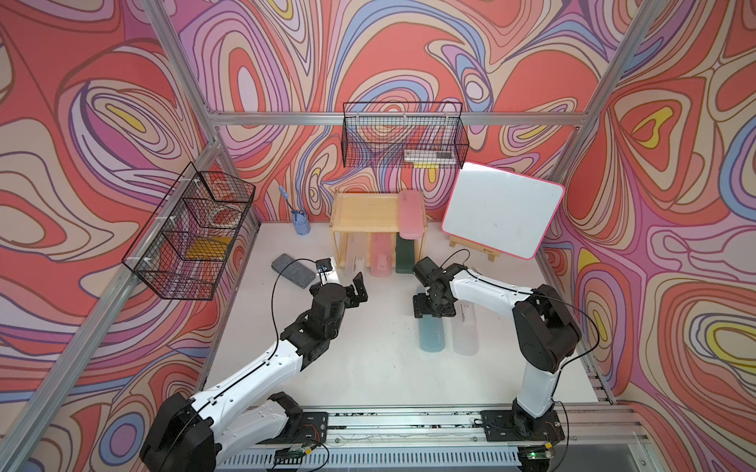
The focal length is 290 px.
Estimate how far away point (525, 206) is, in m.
0.96
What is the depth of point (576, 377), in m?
0.83
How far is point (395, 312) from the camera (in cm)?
98.3
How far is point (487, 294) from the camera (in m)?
0.58
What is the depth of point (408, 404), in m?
0.82
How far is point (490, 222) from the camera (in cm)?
105.1
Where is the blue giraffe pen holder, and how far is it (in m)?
(302, 225), 1.147 m
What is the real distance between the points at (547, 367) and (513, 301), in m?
0.12
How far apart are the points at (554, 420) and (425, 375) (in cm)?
34.5
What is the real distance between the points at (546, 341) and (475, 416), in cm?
41.3
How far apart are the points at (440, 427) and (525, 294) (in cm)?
46.5
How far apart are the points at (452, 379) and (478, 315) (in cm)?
23.0
